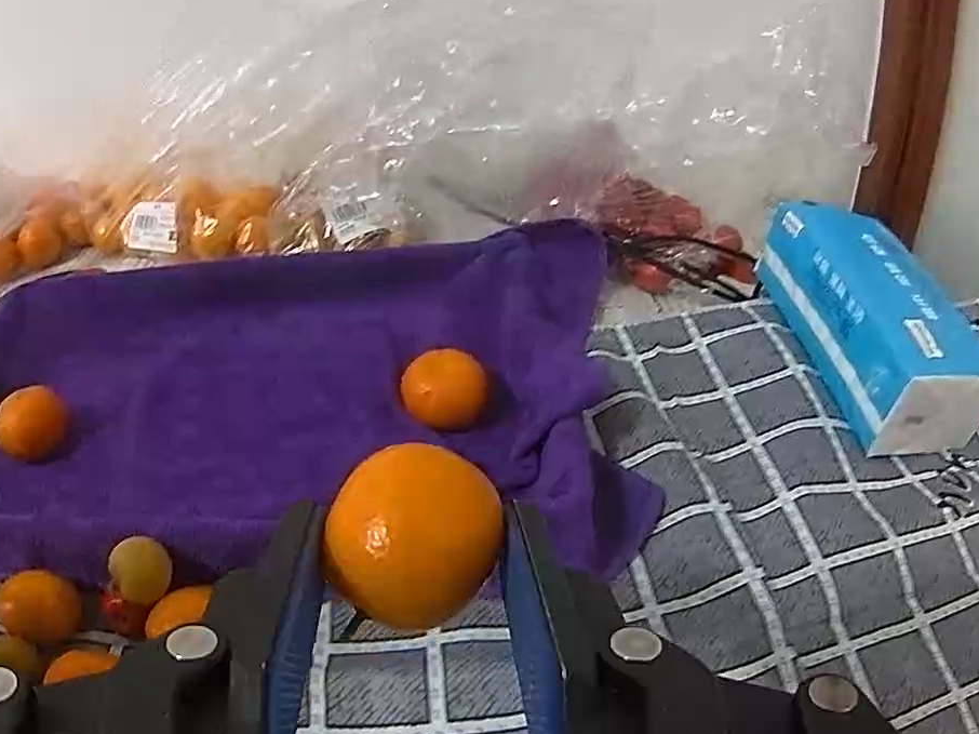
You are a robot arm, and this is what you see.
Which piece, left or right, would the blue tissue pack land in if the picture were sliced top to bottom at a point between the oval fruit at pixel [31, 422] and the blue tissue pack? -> right
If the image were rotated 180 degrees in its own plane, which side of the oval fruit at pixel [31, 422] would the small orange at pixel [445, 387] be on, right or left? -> left
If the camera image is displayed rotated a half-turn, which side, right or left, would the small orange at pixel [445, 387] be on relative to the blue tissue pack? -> right
